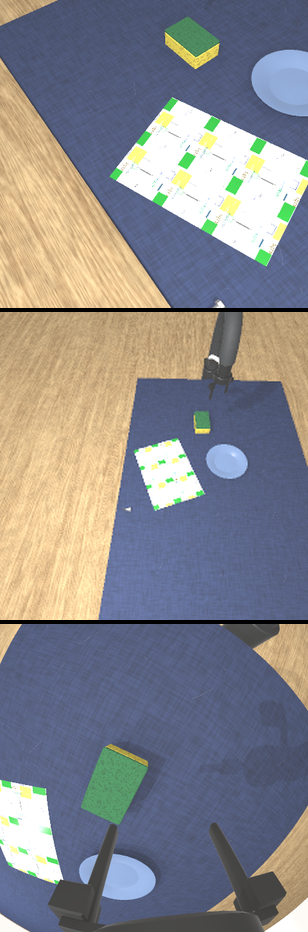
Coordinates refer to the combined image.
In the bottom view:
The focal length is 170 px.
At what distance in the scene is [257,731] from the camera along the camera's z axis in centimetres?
25.0

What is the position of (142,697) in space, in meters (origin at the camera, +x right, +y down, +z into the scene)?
(-0.017, -0.119, 0.229)

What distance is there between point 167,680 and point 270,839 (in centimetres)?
40.8

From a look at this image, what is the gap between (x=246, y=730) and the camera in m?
0.25

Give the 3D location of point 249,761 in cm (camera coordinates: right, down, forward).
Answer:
(16.8, -3.0, 26.5)

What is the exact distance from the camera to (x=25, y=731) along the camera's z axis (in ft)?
0.76

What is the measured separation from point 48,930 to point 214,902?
860 mm

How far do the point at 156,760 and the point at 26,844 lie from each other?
37.0 centimetres

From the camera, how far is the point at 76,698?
0.732 ft

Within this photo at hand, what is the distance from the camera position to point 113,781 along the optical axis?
0.22 meters

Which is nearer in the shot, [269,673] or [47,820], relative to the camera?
[269,673]

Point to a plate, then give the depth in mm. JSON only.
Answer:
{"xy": [122, 877], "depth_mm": 332}

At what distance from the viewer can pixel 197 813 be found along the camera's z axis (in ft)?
0.95

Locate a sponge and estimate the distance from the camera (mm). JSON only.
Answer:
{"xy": [114, 783], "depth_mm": 225}

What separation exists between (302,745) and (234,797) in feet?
0.67

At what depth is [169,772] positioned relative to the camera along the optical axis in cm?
26.5

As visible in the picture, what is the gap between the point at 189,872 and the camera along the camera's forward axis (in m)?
0.34

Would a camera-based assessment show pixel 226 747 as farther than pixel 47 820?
No
